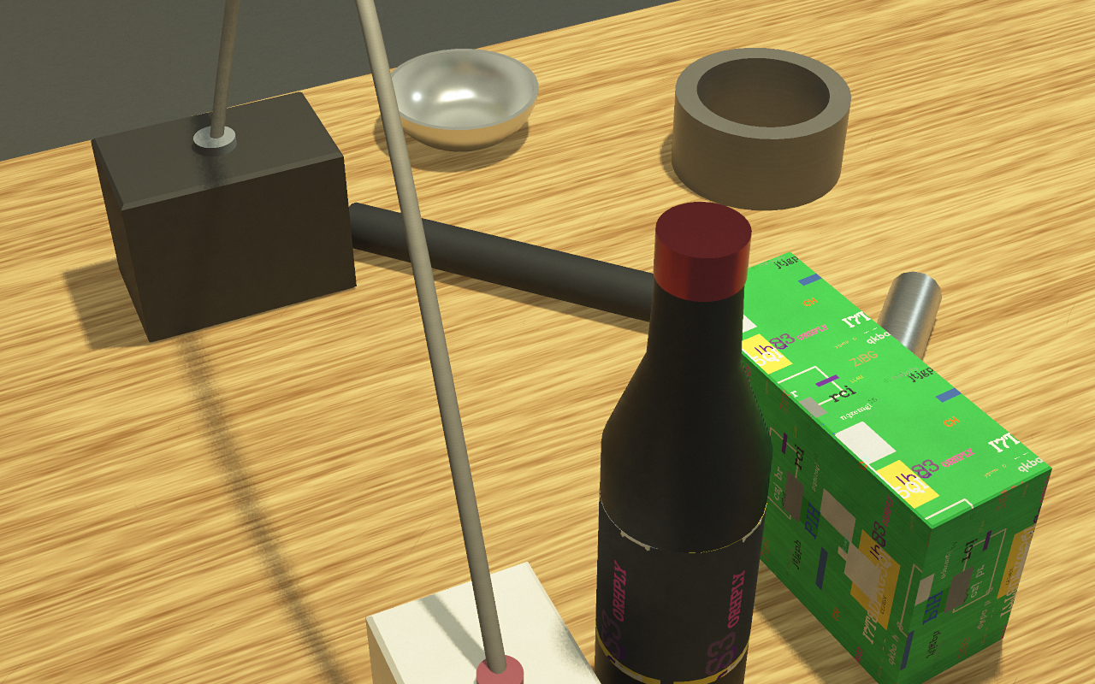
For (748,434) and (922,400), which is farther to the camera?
(922,400)

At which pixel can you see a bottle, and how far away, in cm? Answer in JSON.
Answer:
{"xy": [684, 471], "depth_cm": 52.6}

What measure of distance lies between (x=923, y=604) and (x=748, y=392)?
135 millimetres

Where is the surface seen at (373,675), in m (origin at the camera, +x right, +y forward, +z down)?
(-0.065, 0.592, 0.125)

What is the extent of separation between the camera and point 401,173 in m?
0.56

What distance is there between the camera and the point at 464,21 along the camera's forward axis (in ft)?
7.61

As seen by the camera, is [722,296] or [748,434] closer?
[722,296]

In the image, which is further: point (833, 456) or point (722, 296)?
point (833, 456)

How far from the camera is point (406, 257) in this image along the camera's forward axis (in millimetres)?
848

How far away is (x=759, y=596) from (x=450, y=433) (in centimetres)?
19.7

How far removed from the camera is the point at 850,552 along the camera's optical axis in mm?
627

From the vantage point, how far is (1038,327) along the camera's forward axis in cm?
81.9

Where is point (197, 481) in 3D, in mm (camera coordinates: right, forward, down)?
(-163, 733, 65)

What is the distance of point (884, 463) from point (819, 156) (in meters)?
0.33

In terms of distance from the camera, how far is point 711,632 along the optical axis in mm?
575

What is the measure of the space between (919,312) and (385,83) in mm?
335

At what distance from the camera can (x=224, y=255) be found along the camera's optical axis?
2.604ft

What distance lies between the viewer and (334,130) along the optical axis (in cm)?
96.3
